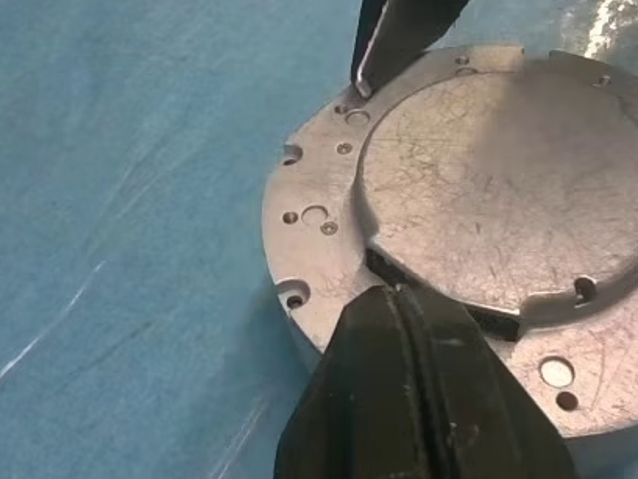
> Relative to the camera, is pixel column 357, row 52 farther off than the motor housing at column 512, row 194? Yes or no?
Yes.
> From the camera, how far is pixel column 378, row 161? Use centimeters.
12.3 cm.
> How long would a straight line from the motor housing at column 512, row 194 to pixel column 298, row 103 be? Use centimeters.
9.5 cm.
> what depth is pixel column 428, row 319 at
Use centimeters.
9.7 cm.
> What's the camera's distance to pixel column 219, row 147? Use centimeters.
18.4 cm.
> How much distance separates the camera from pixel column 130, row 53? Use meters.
0.216 m.
